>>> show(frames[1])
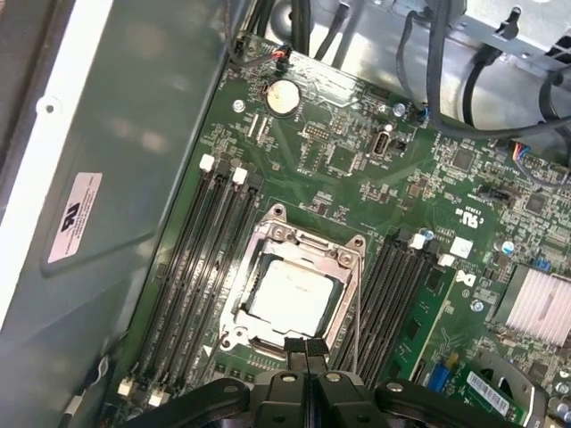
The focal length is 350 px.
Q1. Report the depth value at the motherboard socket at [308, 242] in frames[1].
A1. about 22.6 cm

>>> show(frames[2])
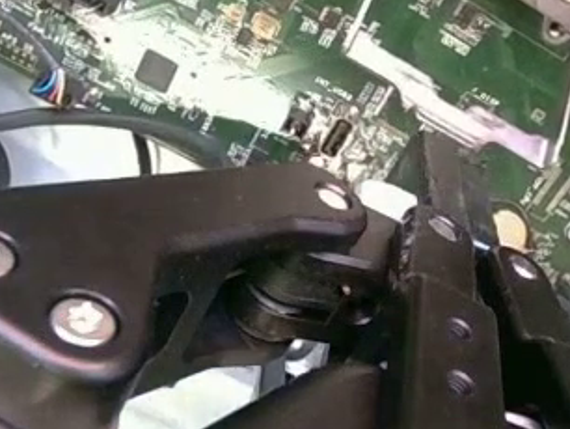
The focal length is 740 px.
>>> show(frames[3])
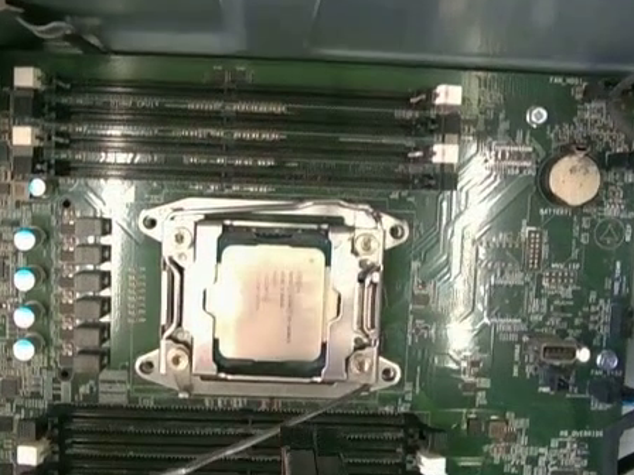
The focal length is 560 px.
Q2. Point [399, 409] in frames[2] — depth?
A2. about 7.4 cm

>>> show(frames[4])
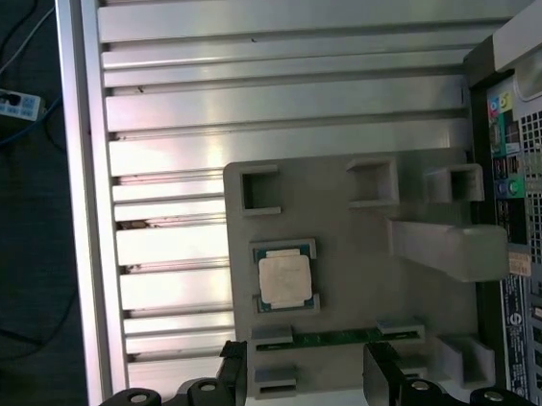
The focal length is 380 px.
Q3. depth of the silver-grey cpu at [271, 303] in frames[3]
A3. about 21.1 cm

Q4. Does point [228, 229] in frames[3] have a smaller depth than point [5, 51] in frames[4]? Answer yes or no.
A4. yes

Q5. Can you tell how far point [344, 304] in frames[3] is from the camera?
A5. about 21.4 cm

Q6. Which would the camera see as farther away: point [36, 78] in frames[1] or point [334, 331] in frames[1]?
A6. point [334, 331] in frames[1]

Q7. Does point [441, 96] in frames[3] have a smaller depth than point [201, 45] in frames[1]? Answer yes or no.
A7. no

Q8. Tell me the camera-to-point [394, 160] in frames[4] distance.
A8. about 29.5 cm

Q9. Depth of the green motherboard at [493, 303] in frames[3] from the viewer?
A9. about 22.8 cm

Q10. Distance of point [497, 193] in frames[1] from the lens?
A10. about 22.6 cm

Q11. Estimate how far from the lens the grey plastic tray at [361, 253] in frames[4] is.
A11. about 33.3 cm

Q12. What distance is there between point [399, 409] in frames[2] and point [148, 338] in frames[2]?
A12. about 2.6 cm

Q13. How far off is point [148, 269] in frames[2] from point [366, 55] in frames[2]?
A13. about 16.2 cm

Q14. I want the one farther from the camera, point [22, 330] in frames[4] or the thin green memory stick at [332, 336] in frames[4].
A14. point [22, 330] in frames[4]

